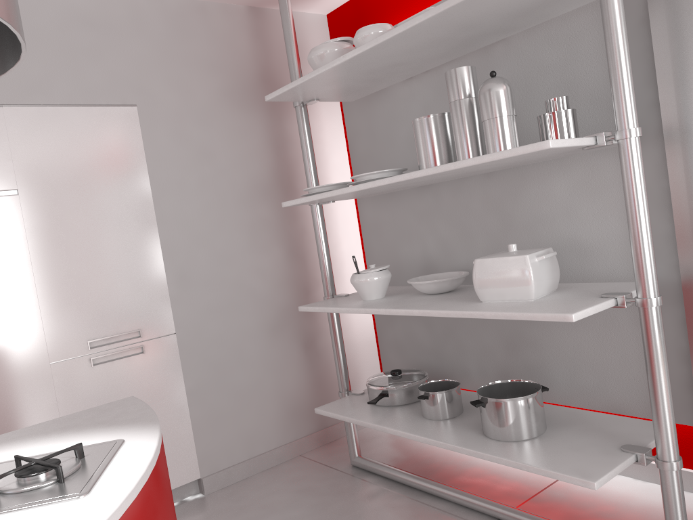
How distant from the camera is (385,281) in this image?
8.87 feet

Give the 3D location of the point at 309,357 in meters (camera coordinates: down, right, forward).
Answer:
(0.58, -0.22, 3.58)

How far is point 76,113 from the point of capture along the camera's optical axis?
2840mm

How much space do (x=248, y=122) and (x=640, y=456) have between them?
8.31ft

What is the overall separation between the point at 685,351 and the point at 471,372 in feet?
3.31

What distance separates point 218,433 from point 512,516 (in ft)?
5.18

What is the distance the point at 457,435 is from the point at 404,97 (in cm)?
161

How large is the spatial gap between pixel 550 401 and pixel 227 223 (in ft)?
6.13

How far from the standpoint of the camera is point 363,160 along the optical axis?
3.26 meters

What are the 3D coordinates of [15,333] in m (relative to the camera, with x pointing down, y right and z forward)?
(0.32, -1.46, 2.64)

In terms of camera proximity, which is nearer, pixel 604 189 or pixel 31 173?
pixel 604 189

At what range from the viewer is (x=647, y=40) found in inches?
79.5

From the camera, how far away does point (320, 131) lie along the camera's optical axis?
3702 millimetres

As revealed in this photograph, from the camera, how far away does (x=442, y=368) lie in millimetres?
3032

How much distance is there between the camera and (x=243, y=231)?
132 inches

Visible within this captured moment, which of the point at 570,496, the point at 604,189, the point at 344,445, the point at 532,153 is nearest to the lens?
the point at 532,153

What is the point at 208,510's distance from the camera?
2948 millimetres

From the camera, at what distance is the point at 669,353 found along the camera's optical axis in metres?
2.13

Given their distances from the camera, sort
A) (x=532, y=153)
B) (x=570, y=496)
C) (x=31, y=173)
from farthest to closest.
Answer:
(x=31, y=173)
(x=570, y=496)
(x=532, y=153)

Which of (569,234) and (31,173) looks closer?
(569,234)

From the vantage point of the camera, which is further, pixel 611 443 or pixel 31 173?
pixel 31 173

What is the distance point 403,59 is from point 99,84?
4.92 ft

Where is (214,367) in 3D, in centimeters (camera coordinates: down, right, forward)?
(58, -70, 321)
